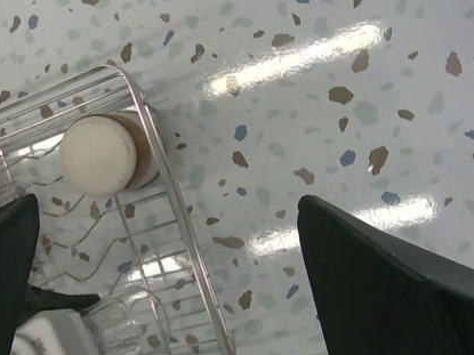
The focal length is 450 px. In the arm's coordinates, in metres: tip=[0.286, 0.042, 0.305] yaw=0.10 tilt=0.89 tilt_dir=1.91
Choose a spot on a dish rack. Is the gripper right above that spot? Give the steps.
Dish rack: pixel (133, 237)
Where the gripper would land: (257, 166)
Error right in the image ≈ -0.128 m
Error up in the image ≈ -0.077 m
Image right, in the arm's axes = (cos(yaw), sin(yaw)) = (cos(0.10), sin(0.10)) = (0.995, 0.100)
Image up, in the arm's axes = (-sin(yaw), cos(yaw)) = (-0.100, 0.995)
Move = error right × image right + error up × image up = -0.128 × (0.995, 0.100) + (-0.077) × (-0.100, 0.995) = (-0.120, -0.089) m
Goal = tip + move = (0.286, 0.042) + (-0.120, -0.089) = (0.166, -0.047) m
Length of the move = √((-0.120)² + (-0.089)²) = 0.149 m
Lined up (within 0.02 m)? 0.149 ≥ 0.02, so no
